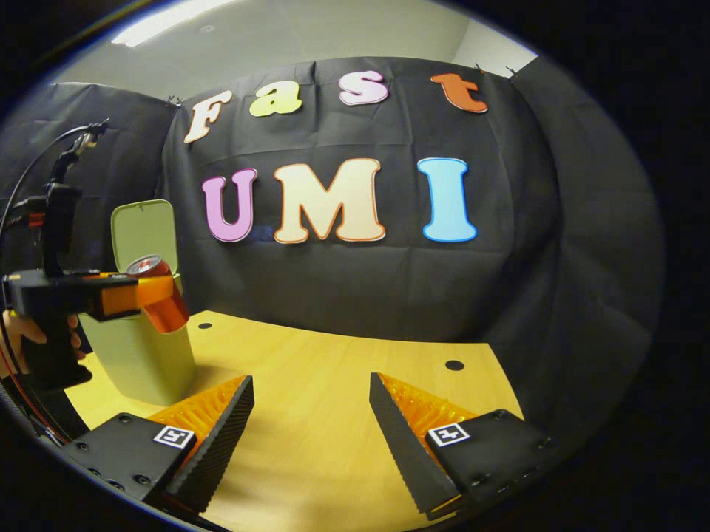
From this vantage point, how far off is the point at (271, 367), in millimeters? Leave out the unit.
528
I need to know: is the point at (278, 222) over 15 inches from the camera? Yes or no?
Yes
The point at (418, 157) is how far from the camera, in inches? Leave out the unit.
26.6
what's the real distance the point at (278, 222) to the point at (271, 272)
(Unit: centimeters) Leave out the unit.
19.8
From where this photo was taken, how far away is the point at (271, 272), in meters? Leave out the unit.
0.813
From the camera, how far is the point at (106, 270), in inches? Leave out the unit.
25.6
